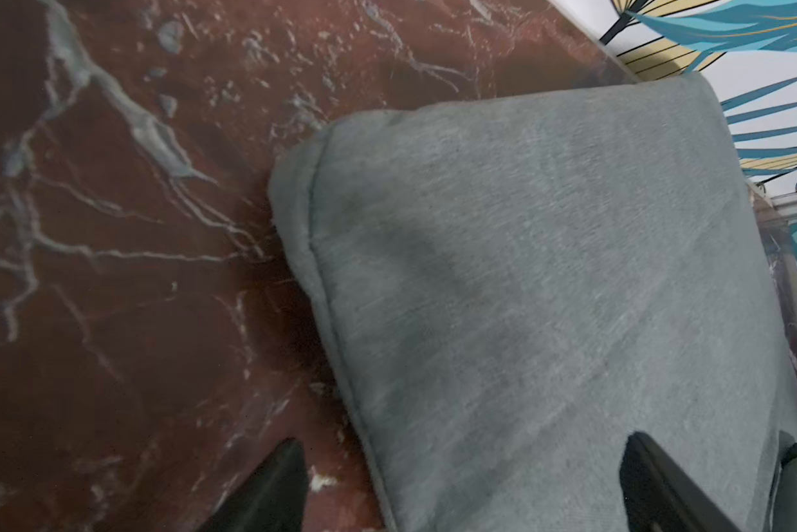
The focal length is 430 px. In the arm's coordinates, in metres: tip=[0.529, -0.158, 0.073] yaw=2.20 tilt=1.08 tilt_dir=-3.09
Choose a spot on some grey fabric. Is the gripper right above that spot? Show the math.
Grey fabric: pixel (523, 247)
Spot straight below the gripper: (405, 443)
Gap right in the image ≈ 0.035 m
Gap up in the image ≈ 0.051 m
Image right, in the arm's axes = (cos(yaw), sin(yaw)) = (cos(2.20), sin(2.20)) = (-0.589, 0.808)
Image up, in the arm's axes = (-sin(yaw), cos(yaw)) = (-0.808, -0.589)
Move = gap right × image right + gap up × image up = 0.035 × (-0.589, 0.808) + 0.051 × (-0.808, -0.589) = (-0.062, -0.002) m
New position = tip + move = (0.529, -0.158) + (-0.062, -0.002) = (0.467, -0.160) m
Distance to move = √((-0.062)² + (-0.002)²) = 0.062 m
Lined up (within 0.02 m)? 0.062 ≥ 0.02, so no
